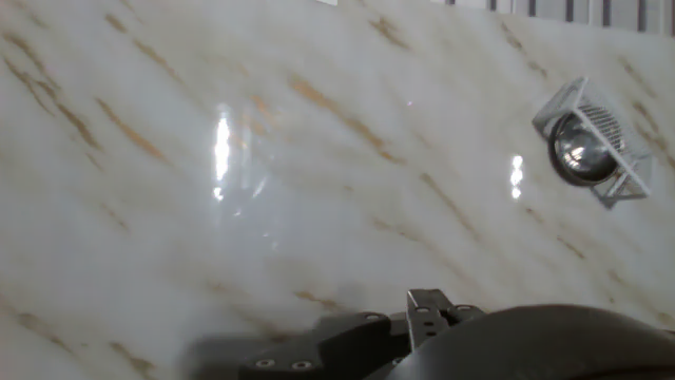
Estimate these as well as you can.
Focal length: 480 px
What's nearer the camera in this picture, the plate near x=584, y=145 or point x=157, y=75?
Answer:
point x=157, y=75
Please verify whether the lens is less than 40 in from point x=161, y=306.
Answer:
yes
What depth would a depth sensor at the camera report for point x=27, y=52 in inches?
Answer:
15.0 in
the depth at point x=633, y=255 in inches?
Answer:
19.6 in
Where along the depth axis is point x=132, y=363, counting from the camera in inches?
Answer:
14.9 in
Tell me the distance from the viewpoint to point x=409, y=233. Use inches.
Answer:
17.4 in
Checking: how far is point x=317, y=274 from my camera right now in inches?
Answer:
16.5 in
